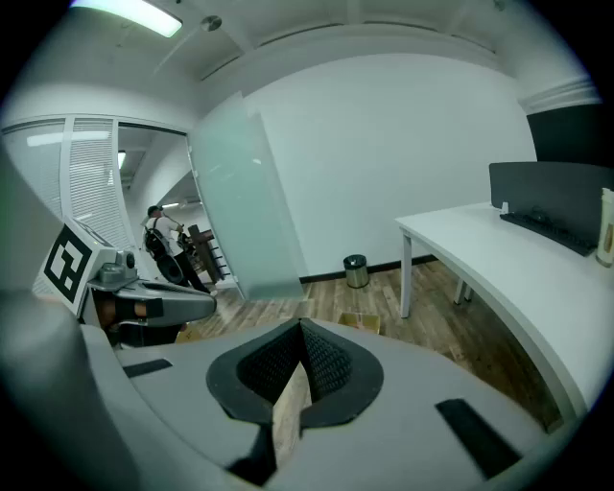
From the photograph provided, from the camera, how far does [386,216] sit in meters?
1.395

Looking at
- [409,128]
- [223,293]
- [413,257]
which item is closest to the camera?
[409,128]

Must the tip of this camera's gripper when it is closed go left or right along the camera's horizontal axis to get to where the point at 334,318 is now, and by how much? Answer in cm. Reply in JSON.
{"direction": "right", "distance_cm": 25.7}

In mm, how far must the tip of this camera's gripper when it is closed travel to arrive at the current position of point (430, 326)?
1219

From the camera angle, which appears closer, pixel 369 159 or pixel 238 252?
pixel 369 159

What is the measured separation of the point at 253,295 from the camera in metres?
1.743

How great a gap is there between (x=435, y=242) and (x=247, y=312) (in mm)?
1829

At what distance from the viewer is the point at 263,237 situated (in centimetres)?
143.3

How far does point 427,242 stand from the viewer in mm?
459

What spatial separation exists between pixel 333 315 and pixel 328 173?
4.505ft

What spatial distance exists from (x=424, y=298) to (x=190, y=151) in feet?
9.607

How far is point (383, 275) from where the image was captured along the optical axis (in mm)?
1508

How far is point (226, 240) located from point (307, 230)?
93.6 centimetres

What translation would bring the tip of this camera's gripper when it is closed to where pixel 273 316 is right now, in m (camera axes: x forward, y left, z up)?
(1.290, 0.321, -0.682)

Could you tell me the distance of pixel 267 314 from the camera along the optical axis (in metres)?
1.464

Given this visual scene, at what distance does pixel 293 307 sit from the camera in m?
1.469

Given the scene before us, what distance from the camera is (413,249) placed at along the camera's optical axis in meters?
1.442

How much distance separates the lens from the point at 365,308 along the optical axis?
1170 mm

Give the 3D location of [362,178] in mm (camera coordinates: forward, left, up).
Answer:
(1325, -569, 678)

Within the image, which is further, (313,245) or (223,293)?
(223,293)

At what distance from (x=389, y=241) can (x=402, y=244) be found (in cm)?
79.4

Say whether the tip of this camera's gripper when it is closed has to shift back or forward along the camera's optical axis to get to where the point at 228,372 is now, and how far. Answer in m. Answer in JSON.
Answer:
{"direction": "back", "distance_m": 0.064}

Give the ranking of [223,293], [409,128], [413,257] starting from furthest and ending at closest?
1. [223,293]
2. [413,257]
3. [409,128]

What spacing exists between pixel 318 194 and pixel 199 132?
1.604 meters

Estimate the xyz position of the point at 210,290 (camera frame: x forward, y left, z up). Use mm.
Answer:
(2442, 1831, -849)

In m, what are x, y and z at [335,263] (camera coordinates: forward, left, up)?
(1.693, -0.354, -0.204)
